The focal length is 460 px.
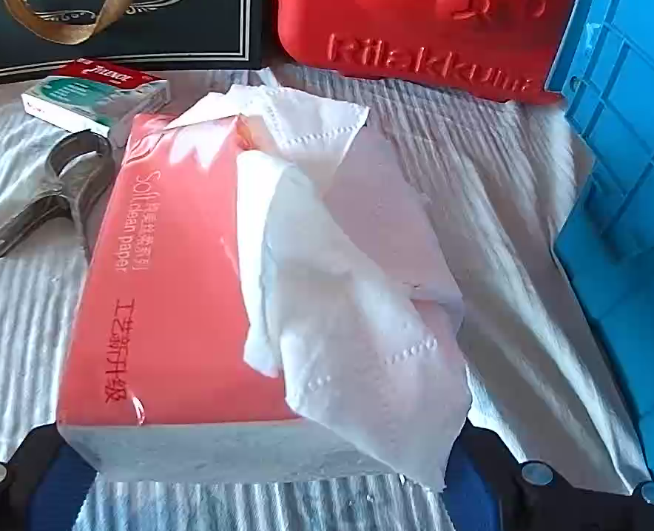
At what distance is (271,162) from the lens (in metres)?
0.085

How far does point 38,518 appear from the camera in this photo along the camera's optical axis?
59 mm

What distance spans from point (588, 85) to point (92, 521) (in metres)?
0.306

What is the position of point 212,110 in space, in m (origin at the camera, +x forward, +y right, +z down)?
(0.113, -0.029, -0.041)

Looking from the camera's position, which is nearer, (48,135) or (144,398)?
(144,398)

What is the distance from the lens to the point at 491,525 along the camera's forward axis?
6.8cm

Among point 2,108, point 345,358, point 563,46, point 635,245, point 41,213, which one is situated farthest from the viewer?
point 2,108

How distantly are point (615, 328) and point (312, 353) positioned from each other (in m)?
0.240

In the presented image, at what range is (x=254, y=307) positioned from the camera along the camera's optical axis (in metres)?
0.074

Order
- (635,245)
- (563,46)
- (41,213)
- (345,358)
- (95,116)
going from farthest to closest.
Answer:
(95,116) → (41,213) → (563,46) → (635,245) → (345,358)

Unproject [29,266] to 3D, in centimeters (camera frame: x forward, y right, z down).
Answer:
(22.4, -17.1, 0.1)

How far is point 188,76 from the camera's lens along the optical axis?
357mm

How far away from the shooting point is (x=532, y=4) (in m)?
0.291

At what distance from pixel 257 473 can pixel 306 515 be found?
105 millimetres

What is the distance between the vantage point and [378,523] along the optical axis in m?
0.179

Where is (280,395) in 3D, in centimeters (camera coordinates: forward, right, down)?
(7.6, -0.8, 2.2)

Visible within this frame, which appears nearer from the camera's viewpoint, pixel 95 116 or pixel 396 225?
pixel 396 225

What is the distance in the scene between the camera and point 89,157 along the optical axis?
0.265 meters

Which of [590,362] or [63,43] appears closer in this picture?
[590,362]

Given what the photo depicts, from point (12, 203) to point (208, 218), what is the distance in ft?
0.774

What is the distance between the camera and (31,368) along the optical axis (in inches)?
7.48

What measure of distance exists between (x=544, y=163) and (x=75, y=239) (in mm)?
363

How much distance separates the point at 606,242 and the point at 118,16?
0.360m
